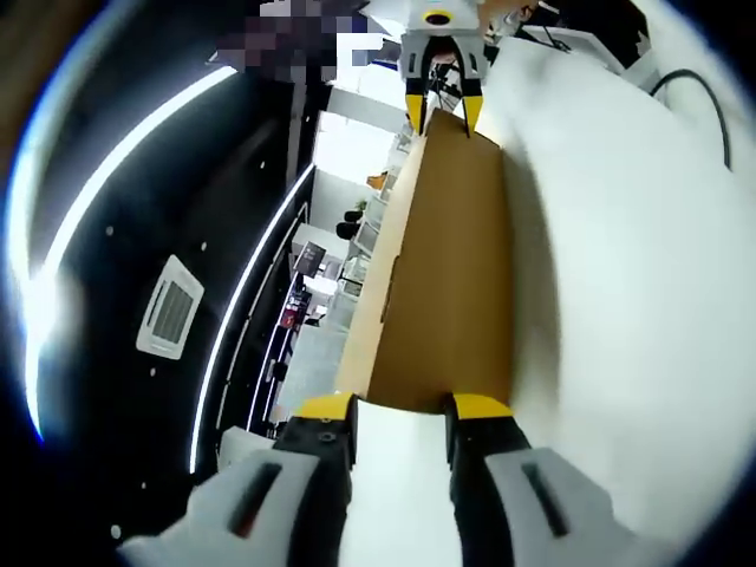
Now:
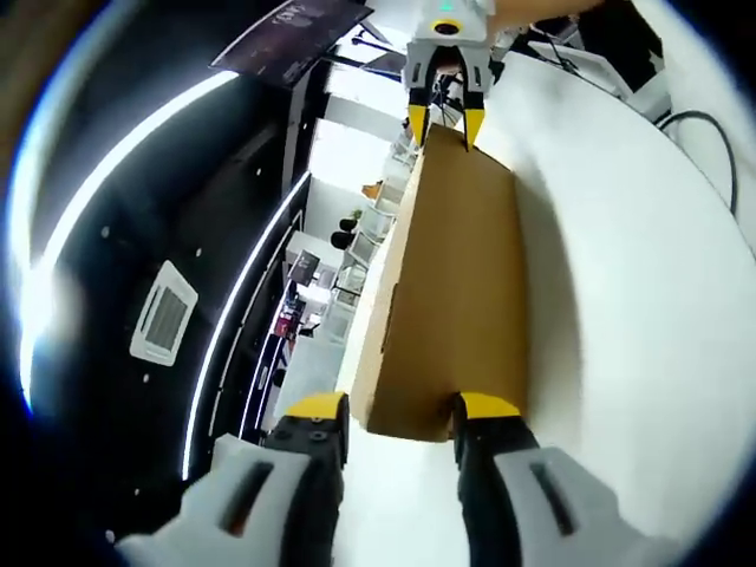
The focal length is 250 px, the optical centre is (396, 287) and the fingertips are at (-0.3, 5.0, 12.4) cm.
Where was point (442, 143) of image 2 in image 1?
[443, 129]
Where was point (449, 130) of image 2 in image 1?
[448, 115]
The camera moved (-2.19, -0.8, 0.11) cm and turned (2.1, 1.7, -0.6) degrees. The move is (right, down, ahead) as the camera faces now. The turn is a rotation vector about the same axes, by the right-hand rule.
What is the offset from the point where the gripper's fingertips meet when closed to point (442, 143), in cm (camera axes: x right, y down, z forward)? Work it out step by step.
In image 1: (443, 129)
Lens distortion: too large to triangulate
Depth by eye: about 22.1 cm
Right of the camera: about 4.7 cm
Down from the camera: about -14.6 cm
Offset = (right, down, depth) - fingertips = (4.7, -14.6, 22.1) - (-0.3, 5.0, 12.4) = (5.0, -19.6, 9.7) cm
Between the fingers? no
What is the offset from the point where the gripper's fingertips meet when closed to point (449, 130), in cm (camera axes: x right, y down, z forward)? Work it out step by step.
In image 1: (448, 115)
Lens distortion: too large to triangulate
Depth by eye: about 23.9 cm
Right of the camera: about 6.1 cm
Down from the camera: about -17.8 cm
Offset = (right, down, depth) - fingertips = (6.1, -17.8, 23.9) - (-0.3, 5.0, 12.4) = (6.4, -22.8, 11.5) cm
Between the fingers? no
